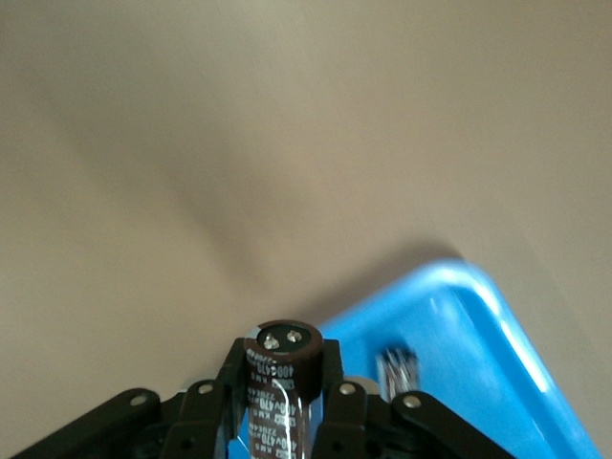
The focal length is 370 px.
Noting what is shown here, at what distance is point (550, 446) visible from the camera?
0.29 meters

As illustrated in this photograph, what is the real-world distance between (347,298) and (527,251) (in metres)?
0.14

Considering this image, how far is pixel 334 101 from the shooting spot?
0.27 m

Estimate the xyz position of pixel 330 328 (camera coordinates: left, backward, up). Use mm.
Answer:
(-15, -260, -67)

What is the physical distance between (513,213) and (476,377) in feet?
0.42

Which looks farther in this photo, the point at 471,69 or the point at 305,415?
the point at 471,69

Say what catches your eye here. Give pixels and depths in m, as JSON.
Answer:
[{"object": "dark brown capacitor", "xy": [283, 349], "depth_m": 0.134}]

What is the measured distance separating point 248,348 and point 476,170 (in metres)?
0.21

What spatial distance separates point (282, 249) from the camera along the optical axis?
0.29m

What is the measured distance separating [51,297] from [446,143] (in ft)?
1.11

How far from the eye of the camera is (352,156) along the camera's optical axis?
0.27m

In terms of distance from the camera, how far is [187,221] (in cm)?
28.9

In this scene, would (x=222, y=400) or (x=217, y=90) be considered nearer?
(x=222, y=400)

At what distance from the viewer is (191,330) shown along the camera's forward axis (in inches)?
11.94

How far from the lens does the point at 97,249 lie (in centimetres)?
29.8

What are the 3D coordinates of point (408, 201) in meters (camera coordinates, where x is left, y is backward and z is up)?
(-0.073, -0.272, 0.024)

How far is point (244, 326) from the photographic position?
11.77 inches

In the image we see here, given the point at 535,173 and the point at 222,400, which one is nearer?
the point at 222,400
